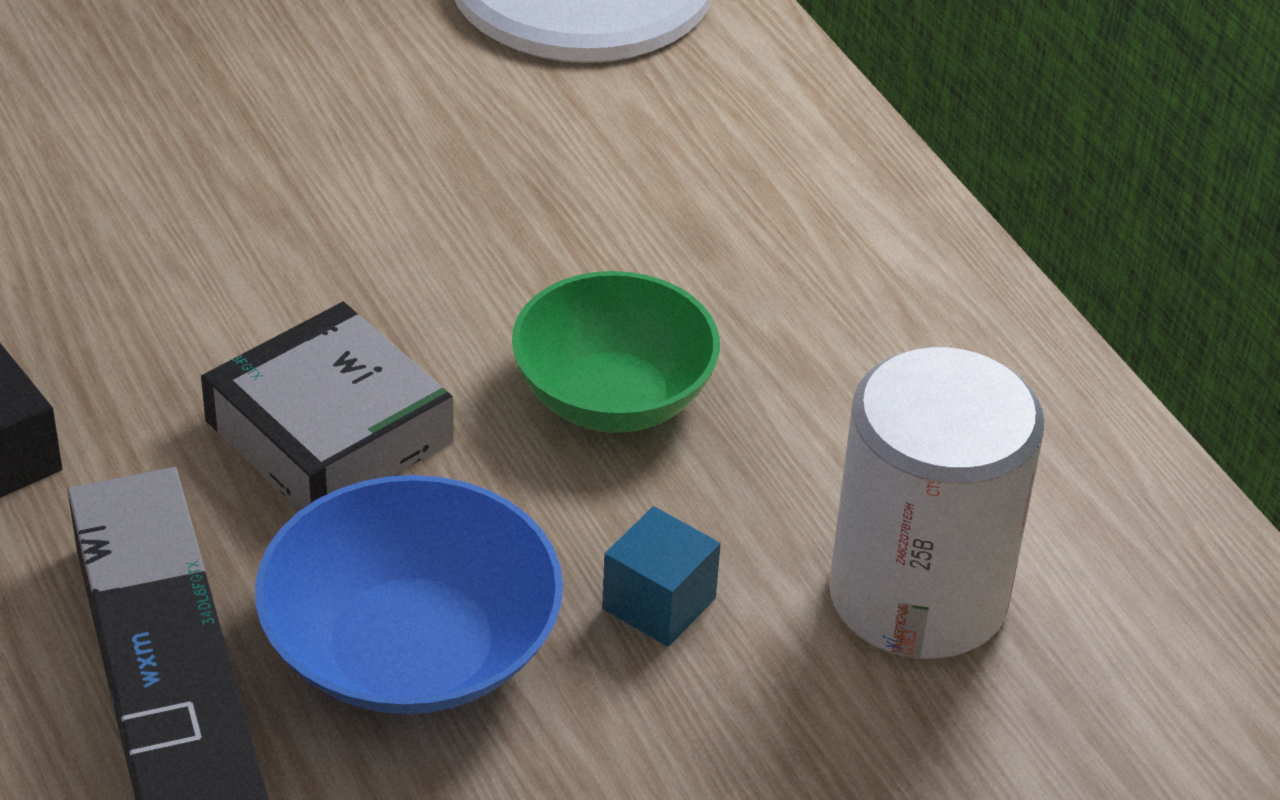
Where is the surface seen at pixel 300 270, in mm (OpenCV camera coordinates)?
(-156, -59, 1255)

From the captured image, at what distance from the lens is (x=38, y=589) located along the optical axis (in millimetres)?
1109

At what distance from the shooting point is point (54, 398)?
118.9cm

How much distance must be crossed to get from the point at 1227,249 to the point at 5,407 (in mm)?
657

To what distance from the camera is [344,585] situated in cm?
110.7

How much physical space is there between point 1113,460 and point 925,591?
0.523 feet

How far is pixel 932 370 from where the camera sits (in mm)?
1062

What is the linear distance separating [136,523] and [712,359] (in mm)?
257

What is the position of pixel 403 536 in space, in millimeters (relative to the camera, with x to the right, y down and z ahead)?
(-97, 56, 1118)

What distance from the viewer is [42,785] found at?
1.038m

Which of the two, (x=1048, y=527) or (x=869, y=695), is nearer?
(x=869, y=695)

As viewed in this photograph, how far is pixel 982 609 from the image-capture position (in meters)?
1.084

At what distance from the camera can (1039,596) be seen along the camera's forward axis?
1.128 m

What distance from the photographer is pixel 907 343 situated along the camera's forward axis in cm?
123.5

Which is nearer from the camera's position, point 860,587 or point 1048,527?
point 860,587

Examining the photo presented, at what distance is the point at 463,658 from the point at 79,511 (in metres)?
0.164

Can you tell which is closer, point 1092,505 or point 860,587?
point 860,587
